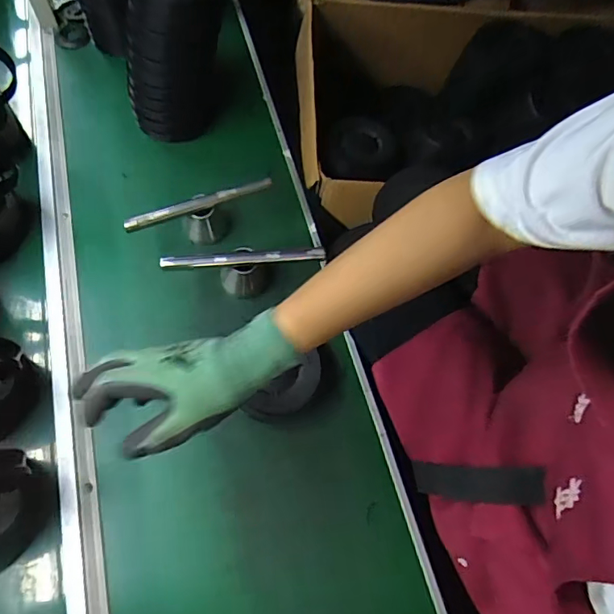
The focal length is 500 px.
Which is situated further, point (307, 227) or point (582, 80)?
point (582, 80)

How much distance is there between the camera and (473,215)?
40.2 centimetres

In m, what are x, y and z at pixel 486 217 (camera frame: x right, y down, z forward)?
(0.135, -0.069, 0.399)

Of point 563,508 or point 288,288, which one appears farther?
point 288,288

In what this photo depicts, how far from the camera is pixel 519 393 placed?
1.771 ft

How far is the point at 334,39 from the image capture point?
0.91m

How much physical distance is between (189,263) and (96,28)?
0.46m

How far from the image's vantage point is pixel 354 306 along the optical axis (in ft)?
1.35

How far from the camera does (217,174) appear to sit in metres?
0.73

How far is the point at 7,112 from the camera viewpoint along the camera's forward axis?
2.159 feet

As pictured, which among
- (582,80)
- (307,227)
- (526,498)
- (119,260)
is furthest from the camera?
(582,80)

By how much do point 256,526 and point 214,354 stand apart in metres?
0.25

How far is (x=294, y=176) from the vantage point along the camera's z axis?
0.74 metres

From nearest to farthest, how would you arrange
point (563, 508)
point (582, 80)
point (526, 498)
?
point (563, 508) → point (526, 498) → point (582, 80)

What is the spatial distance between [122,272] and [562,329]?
1.707ft

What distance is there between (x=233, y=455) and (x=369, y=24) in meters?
0.79

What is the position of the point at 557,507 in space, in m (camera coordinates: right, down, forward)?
(0.174, 0.139, 0.394)

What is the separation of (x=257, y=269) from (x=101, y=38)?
0.49 metres

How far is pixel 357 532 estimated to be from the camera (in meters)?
0.57

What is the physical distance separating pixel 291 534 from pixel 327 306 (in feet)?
0.96

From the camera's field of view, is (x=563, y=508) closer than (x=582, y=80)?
Yes

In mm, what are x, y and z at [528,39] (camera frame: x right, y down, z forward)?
(375, -460, 878)

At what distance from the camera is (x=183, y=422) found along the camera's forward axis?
391mm
